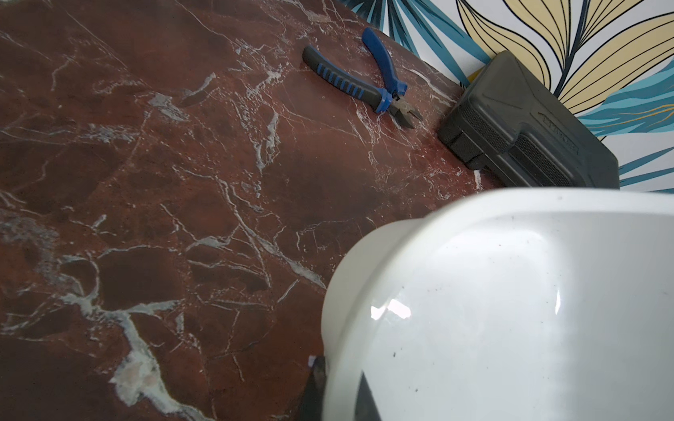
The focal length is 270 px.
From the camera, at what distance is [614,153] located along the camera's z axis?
47.4 centimetres

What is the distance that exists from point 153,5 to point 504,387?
1.284 ft

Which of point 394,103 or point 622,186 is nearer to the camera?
point 394,103

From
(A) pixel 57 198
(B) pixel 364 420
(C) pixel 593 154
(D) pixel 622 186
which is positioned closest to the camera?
(B) pixel 364 420

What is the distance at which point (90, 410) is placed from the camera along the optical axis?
0.14m

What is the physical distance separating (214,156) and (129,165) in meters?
0.06

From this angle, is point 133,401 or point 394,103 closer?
point 133,401

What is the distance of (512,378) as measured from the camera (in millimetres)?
140

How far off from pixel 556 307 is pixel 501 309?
0.088ft

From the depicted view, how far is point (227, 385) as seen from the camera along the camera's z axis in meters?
0.16

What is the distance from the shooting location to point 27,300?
0.14 metres

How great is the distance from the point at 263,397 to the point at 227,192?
0.444ft

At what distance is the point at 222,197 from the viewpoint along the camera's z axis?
20.6 cm

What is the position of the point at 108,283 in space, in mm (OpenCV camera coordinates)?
(-135, 40, 158)

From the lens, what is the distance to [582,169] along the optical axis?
32.5 centimetres

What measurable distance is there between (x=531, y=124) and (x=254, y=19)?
1.113 ft

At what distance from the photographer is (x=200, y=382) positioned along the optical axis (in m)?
0.16

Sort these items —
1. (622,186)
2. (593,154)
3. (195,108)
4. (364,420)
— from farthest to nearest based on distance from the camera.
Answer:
(622,186)
(593,154)
(195,108)
(364,420)

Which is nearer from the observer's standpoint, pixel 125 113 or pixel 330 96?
pixel 125 113

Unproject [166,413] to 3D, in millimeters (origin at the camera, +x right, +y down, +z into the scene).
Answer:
(-93, 104, 145)

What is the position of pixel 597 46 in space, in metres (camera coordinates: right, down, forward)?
(0.358, -0.211, 0.374)

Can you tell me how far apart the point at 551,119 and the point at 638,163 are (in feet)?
0.93

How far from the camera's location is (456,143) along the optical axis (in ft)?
1.08
